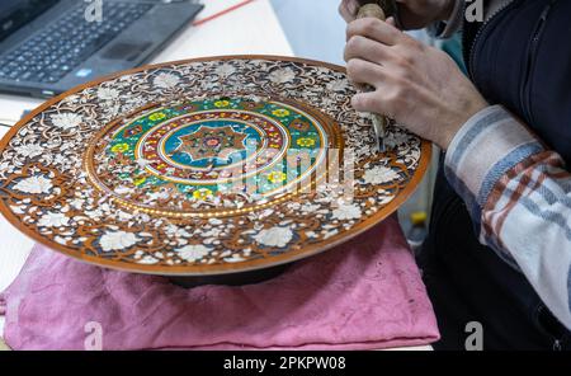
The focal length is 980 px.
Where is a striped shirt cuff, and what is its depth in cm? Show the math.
Location: (486, 155)
Opposite edges: (459, 194), (513, 116)
Size in pixels = √((513 − 459)² + (194 − 116)²) = 95 px
Real size ≈ 8.7 cm
Depth = focal length × real size / size in pixels = 980 × 8.7 / 95 = 89.7 cm
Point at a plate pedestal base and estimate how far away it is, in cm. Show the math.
Location: (231, 278)
Opposite edges: (171, 282), (291, 264)
Size in pixels = √((291 − 171)² + (282 − 264)²) = 121 px
Real size ≈ 10.4 cm
Depth = focal length × real size / size in pixels = 980 × 10.4 / 121 = 84.2 cm
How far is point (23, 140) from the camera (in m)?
0.96
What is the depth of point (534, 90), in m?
0.93
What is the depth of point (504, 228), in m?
0.86
